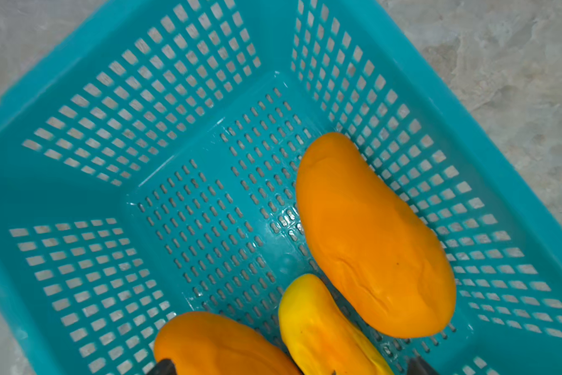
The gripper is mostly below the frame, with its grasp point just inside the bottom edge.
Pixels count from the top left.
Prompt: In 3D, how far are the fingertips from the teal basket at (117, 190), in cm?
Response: About 24.0 cm.

